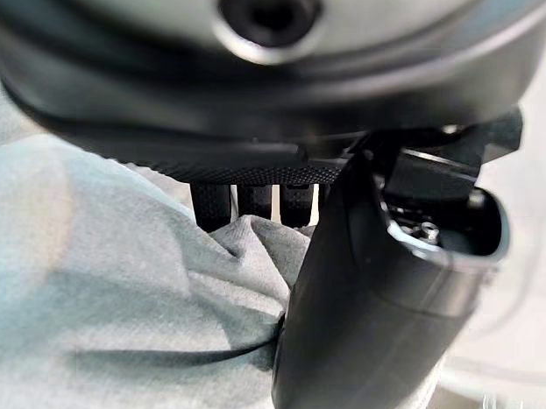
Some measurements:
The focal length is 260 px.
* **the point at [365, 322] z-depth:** 64 millimeters
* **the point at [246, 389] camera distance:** 82 millimeters
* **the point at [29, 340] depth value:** 93 millimeters
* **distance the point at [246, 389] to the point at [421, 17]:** 104 millimeters
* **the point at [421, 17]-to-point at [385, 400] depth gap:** 26 millimeters
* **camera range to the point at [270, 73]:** 49 millimeters
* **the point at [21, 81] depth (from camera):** 55 millimeters
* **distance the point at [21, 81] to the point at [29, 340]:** 88 millimeters
